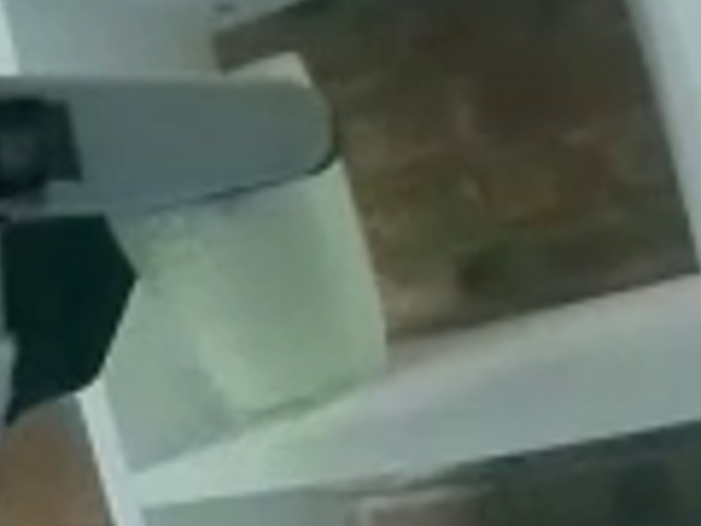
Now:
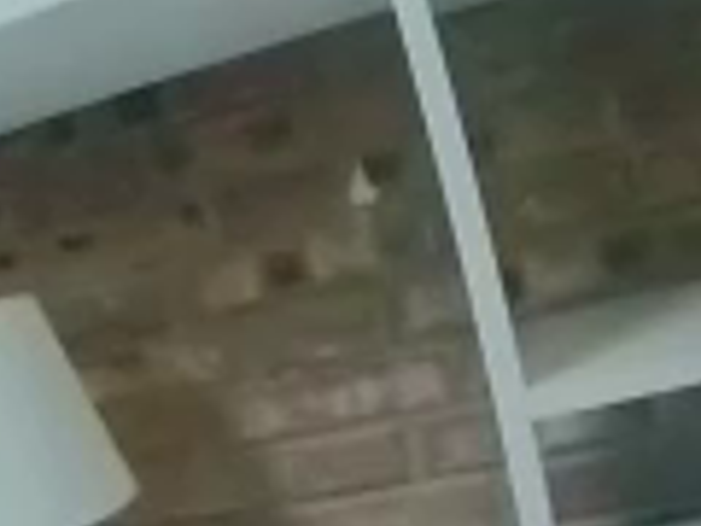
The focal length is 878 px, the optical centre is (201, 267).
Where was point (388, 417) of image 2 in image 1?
hidden
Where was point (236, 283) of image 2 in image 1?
hidden
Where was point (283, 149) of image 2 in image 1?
hidden
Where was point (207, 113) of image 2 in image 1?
hidden
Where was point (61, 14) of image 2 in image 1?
out of view
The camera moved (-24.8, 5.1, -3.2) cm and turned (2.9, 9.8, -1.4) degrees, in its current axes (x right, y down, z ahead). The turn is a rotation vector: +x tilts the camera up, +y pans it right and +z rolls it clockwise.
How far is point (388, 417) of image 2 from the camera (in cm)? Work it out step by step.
Match in image 1: hidden, so can't triangulate
Depth by eye ~ 72.7 cm
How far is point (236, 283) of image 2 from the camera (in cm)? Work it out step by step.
Match in image 1: hidden, so can't triangulate
Depth by eye ~ 75.5 cm
